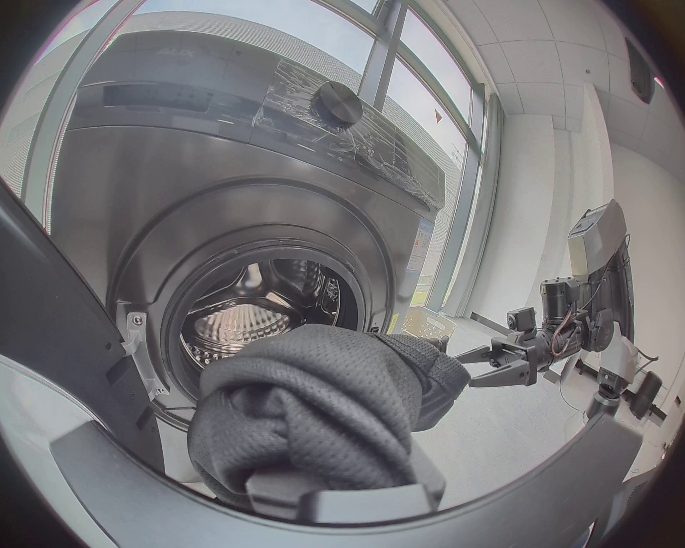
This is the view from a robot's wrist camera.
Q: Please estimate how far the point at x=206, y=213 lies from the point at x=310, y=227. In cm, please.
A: 11.9 cm
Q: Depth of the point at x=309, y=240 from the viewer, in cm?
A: 22.8 cm
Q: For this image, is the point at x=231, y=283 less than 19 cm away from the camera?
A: no
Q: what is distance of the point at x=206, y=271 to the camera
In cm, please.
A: 16.5 cm
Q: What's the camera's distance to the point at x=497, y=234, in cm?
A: 170.5 cm
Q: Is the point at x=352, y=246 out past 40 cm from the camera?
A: no
